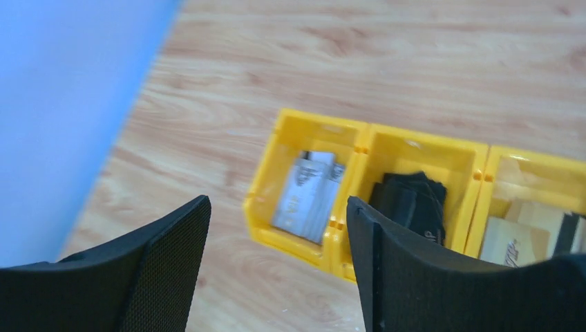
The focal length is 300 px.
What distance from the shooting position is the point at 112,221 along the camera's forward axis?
56.7 centimetres

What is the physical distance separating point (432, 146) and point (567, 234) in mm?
160

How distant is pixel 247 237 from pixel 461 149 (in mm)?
307

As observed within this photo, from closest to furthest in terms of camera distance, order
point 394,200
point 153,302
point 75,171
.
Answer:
point 153,302 → point 394,200 → point 75,171

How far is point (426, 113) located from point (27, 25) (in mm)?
651

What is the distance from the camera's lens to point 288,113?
1.261 feet

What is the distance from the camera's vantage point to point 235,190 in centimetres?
47.8

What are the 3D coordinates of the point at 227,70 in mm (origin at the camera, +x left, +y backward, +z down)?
(120, -567, -180)

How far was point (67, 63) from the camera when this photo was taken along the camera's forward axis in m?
0.552

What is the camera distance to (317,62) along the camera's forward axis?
492 millimetres

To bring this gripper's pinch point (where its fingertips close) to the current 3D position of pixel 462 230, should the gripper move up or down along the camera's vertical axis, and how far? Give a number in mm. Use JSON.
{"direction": "down", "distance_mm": 42}

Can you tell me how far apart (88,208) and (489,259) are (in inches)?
27.32

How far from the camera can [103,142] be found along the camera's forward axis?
63.8cm

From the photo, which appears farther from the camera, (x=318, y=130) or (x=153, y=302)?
(x=318, y=130)

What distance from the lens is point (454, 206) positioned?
0.329 meters

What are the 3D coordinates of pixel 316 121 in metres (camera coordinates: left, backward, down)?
(-0.033, -0.367, -0.053)

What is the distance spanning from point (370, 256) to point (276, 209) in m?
0.323

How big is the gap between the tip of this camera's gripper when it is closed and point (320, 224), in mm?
256

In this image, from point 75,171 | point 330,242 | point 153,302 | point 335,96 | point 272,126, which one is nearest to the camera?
point 153,302

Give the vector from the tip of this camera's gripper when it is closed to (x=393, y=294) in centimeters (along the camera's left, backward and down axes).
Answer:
(-3.4, 6.7, 1.7)

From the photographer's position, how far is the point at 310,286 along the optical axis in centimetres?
38.8

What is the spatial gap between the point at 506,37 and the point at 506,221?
0.241 metres

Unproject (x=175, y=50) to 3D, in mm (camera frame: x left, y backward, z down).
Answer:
(252, -649, -249)

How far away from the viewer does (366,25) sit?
0.475 meters

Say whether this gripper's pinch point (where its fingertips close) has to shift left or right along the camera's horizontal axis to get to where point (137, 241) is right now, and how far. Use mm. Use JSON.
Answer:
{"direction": "left", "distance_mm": 39}

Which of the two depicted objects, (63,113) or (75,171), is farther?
(75,171)

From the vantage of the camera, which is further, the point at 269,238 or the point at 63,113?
the point at 63,113
